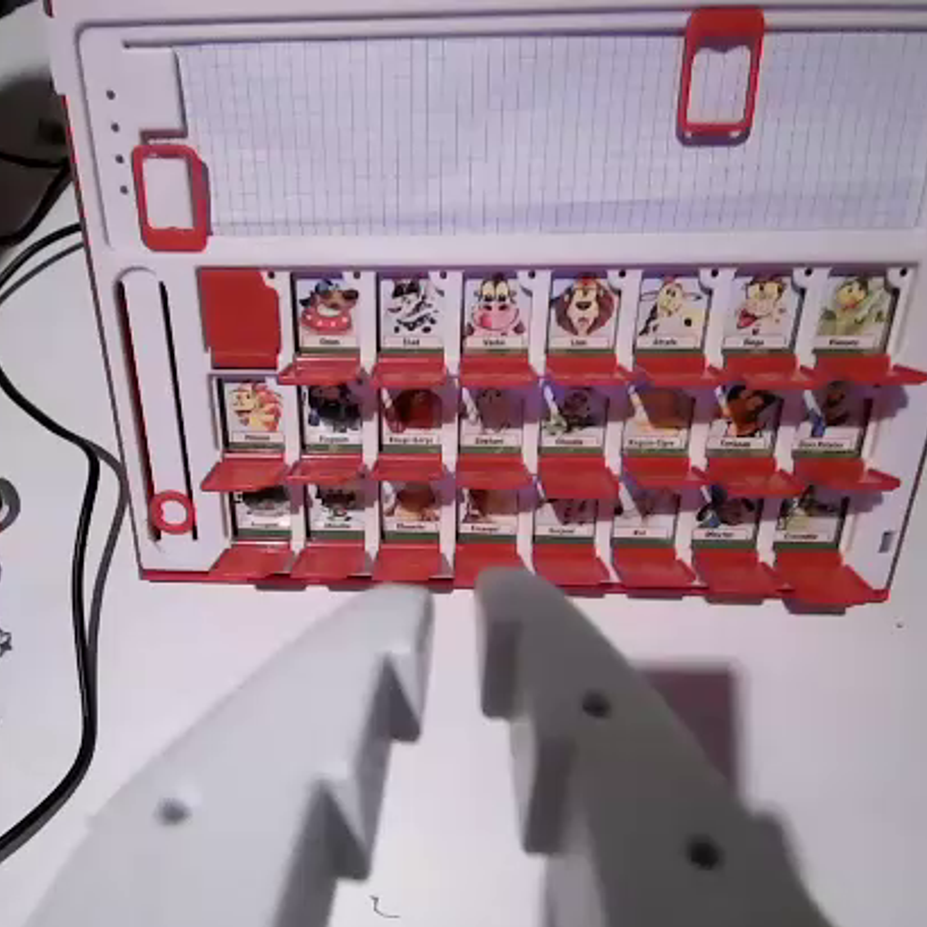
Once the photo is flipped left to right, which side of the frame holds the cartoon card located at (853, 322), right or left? left
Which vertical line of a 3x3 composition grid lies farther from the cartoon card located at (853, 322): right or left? left
